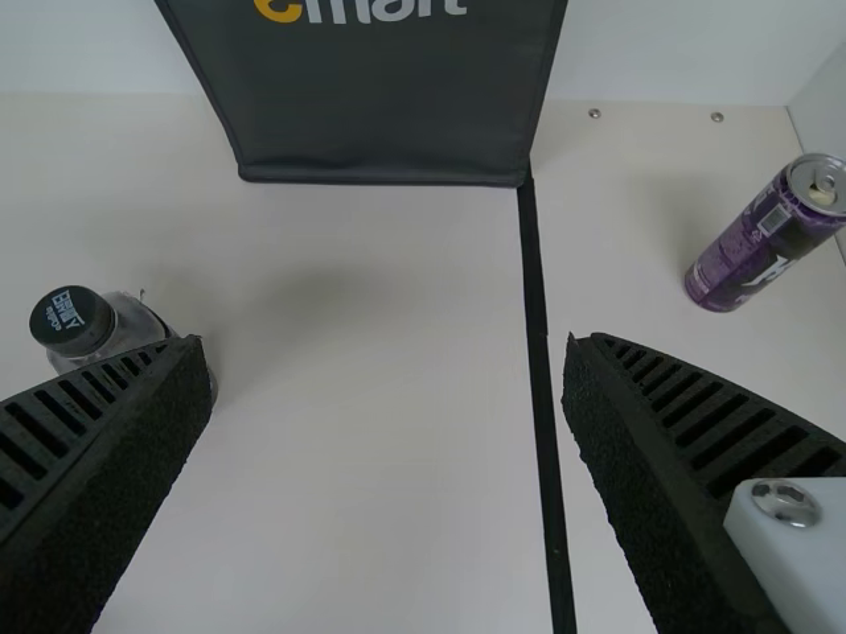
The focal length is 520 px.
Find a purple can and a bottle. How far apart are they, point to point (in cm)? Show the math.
Purple can: at (800, 210), depth: about 35.3 cm
Bottle: at (83, 326), depth: about 28.8 cm
Difference in the image plane: about 45.6 cm
Depth difference = 35.3 - 28.8 = 6.5 cm
Distance = sqrt(difference in the image plane^2 + depth difference^2) = sqrt(45.6^2 + 6.5^2) = 46.1 cm
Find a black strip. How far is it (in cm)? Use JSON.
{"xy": [562, 604], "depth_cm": 37.9}
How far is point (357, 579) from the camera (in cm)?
38.4
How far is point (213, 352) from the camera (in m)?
0.459
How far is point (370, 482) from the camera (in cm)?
41.4
